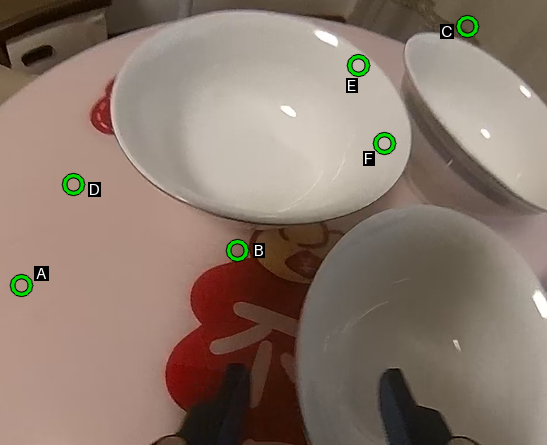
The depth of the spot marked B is 212 mm.
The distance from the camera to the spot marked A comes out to 179 mm.
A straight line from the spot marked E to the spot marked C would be 1071 mm long.
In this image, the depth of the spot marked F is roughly 196 mm.
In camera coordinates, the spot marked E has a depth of 212 mm.
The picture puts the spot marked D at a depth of 211 mm.
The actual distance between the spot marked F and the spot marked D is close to 186 mm.
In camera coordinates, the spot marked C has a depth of 957 mm.
